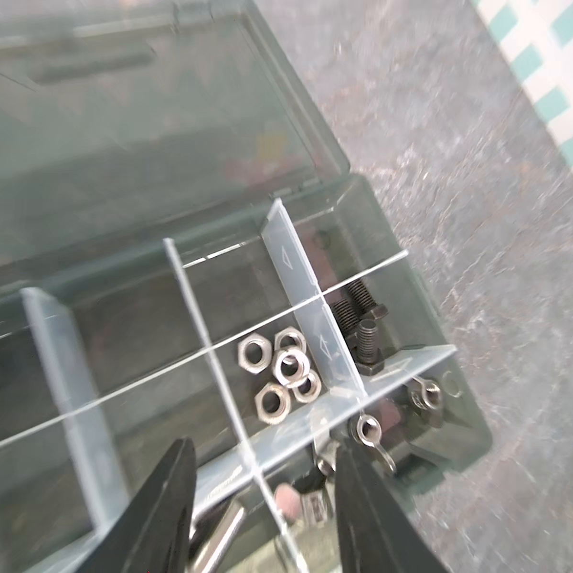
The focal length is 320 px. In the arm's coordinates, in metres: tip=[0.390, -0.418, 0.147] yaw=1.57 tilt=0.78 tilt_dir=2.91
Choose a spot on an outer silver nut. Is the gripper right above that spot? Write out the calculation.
Outer silver nut: pixel (305, 392)
Where the gripper would land: (216, 414)
Error right in the picture ≈ 0.063 m
Error up in the picture ≈ 0.012 m
Picture right, in the arm's axes = (cos(yaw), sin(yaw)) = (cos(1.57), sin(1.57)) = (0.001, 1.000)
Picture up, in the arm's axes = (-sin(yaw), cos(yaw)) = (-1.000, 0.001)
Move = error right · picture right + error up · picture up = 0.063 · (0.001, 1.000) + 0.012 · (-1.000, 0.001) = (-0.012, 0.063) m
Target = tip + move = (0.390, -0.418) + (-0.012, 0.063) = (0.378, -0.355) m
Length of the move = √((-0.012)² + 0.063²) = 0.064 m
Lined up (within 0.02 m)? 0.064 ≥ 0.02, so no
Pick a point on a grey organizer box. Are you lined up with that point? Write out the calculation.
Grey organizer box: pixel (118, 207)
Where the gripper would land: (216, 414)
Error right in the picture ≈ -0.077 m
Error up in the picture ≈ 0.136 m
Picture right, in the arm's axes = (cos(yaw), sin(yaw)) = (cos(1.57), sin(1.57)) = (0.001, 1.000)
Picture up, in the arm's axes = (-sin(yaw), cos(yaw)) = (-1.000, 0.001)
Move = error right · picture right + error up · picture up = -0.077 · (0.001, 1.000) + 0.136 · (-1.000, 0.001) = (-0.136, -0.077) m
Target = tip + move = (0.390, -0.418) + (-0.136, -0.077) = (0.254, -0.495) m
Length of the move = √((-0.136)² + (-0.077)²) = 0.156 m
Lined up (within 0.02 m)? 0.156 ≥ 0.02, so no
